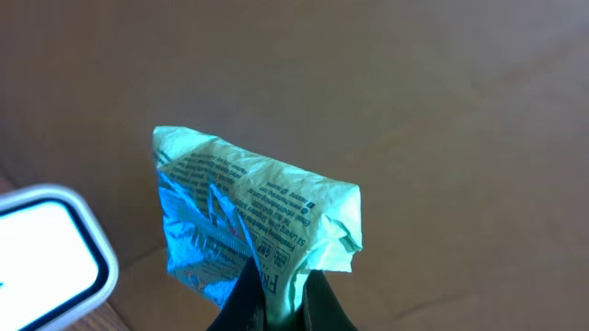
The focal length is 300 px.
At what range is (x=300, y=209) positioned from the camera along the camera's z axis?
0.079m

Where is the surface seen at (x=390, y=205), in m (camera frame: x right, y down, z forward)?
(0.071, 0.030, 0.213)

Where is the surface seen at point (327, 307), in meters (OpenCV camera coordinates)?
(0.008, 0.031, 0.064)

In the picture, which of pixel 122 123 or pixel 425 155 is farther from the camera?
pixel 122 123

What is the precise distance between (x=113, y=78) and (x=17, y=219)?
118 mm

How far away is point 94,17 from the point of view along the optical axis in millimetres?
224

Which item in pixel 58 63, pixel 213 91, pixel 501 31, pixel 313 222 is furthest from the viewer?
pixel 58 63

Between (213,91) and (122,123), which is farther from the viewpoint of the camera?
(122,123)

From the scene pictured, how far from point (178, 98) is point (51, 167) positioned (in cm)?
14.4

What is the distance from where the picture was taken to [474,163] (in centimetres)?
19.6

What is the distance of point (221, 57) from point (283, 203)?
0.164 meters

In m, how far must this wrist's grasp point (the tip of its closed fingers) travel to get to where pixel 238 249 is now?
0.018

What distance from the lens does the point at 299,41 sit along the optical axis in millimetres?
199

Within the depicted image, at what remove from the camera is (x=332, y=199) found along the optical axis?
8.1cm

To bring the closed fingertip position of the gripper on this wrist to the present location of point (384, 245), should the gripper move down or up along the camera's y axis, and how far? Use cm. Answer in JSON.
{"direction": "down", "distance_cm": 2.6}

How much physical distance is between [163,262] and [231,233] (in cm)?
20.5

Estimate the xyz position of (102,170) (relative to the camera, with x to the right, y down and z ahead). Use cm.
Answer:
(-16.3, 0.6, 25.5)

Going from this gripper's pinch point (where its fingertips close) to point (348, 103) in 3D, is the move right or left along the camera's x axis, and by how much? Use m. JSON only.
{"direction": "right", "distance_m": 0.038}

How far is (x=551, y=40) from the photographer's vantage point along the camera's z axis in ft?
0.562

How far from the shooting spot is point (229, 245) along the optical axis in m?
0.098

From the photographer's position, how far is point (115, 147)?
247 mm

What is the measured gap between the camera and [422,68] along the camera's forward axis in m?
0.188

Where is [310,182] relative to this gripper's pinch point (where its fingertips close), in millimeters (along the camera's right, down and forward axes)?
(6, -30, -8)

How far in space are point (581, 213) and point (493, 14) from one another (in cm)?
13.9

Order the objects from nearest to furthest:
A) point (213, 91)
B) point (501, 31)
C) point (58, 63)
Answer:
1. point (501, 31)
2. point (213, 91)
3. point (58, 63)

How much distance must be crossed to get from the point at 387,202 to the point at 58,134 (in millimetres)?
279

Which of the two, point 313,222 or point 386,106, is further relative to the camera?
point 386,106
